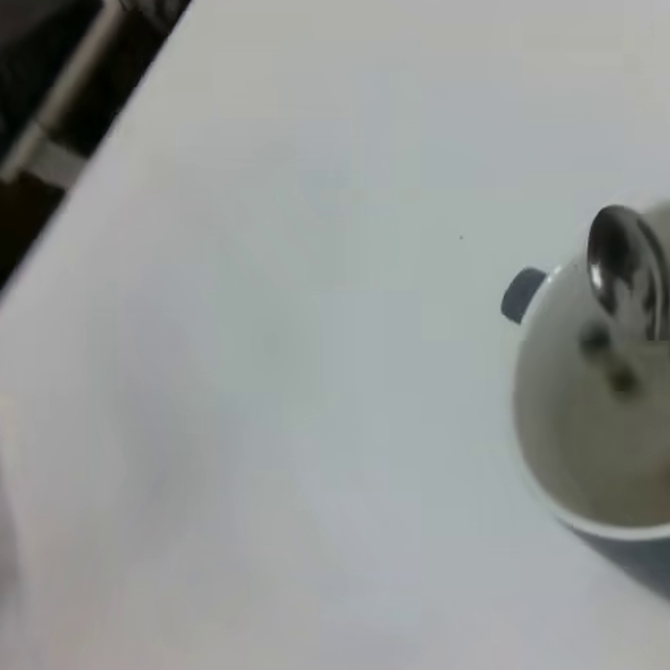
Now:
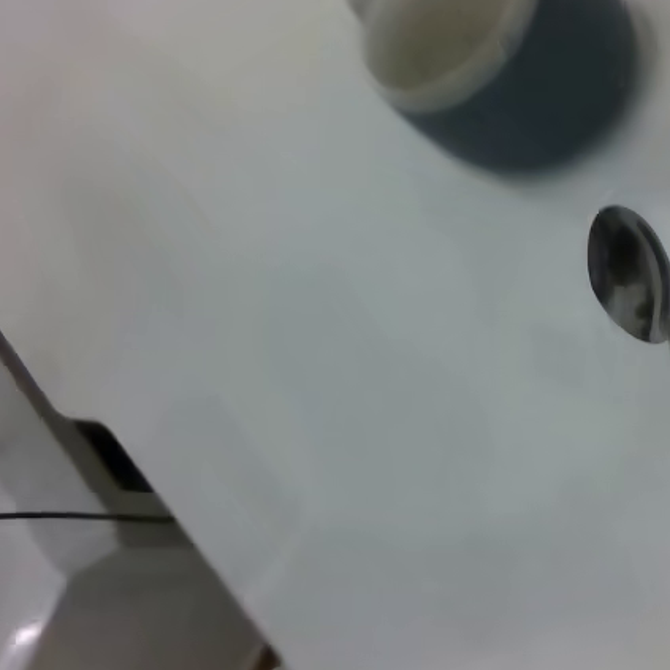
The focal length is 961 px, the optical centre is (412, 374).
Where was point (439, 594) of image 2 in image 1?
out of view
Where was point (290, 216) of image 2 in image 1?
[391, 546]
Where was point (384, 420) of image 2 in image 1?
out of view
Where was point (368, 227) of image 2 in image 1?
[498, 602]
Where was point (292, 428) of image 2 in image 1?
out of view
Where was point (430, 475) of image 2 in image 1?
out of view
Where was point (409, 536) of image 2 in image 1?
out of view
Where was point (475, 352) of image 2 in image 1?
out of view
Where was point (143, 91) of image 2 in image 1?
[244, 324]
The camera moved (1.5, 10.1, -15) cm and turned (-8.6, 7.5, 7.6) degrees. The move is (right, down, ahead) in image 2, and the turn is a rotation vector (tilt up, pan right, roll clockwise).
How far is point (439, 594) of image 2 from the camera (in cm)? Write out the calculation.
Match in image 1: out of view, so can't triangulate
Depth ≈ 42.1 cm
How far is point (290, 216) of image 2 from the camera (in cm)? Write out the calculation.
Match in image 1: (391, 546)
Lens distortion: small
Corrected for the turn = (391, 546) rotated by (8.6, -7.5, -7.6) degrees = (279, 411)
Shift in y = 411 - 216 = 195 px
Pixels from centre = 411 - 374 = 37 px
Depth = (focal length * move down - pixels from centre * move ahead) / shift = (961 * 10.1 - 37 * (-15)) / 195 = (9706.1 - (-555)) / 195 = 10261.1 / 195 = 52.6 cm
